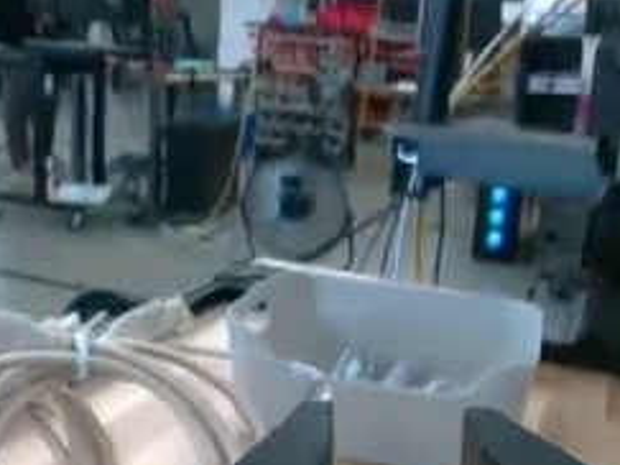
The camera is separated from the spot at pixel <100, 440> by 37 cm.
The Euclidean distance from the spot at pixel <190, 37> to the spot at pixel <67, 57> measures 64 cm.
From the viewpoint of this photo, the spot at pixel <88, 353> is 37 cm away.
